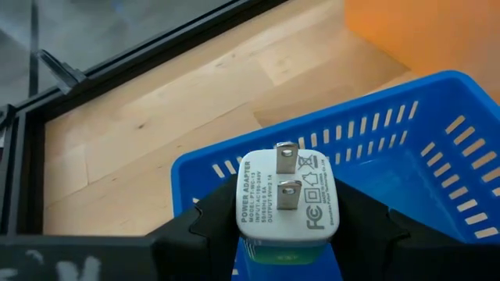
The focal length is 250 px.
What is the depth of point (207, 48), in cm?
24.5
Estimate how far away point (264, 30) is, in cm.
24.5
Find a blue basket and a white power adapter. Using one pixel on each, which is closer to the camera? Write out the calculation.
Blue basket: at (408, 139), depth ≈ 15.0 cm
White power adapter: at (287, 204), depth ≈ 7.6 cm
Comparison: 7.6 < 15.0
Answer: white power adapter
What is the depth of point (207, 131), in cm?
19.7
